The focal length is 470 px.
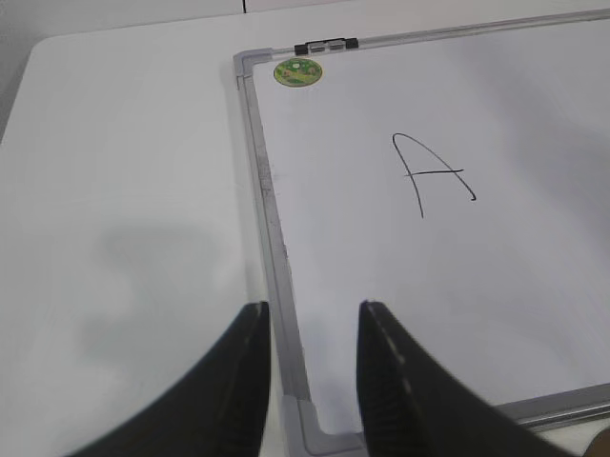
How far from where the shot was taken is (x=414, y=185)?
1.401 ft

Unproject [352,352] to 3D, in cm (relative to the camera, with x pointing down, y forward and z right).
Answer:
(9.7, 32.7, 3.3)

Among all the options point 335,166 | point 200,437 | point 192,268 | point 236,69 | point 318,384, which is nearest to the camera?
point 200,437

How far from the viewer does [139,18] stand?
0.61 metres

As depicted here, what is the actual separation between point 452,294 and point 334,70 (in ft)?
0.99

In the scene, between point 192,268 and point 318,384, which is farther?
point 192,268

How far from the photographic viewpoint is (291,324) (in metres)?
0.34

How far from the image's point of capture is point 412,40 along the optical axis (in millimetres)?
578

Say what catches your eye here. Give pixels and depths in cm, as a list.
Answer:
- white table [123,191]: 42.9 cm

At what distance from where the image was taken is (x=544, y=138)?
0.47m

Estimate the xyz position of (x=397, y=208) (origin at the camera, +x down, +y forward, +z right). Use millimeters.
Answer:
(-3, 410, 81)

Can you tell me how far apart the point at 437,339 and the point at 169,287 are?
8.01 inches

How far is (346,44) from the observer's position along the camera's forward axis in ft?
1.85

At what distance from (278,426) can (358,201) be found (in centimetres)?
19.7

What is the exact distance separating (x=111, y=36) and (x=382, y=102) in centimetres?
36.0

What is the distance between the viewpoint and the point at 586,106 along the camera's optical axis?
49.6 cm

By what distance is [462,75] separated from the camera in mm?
532

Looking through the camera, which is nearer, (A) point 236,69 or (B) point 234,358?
(B) point 234,358
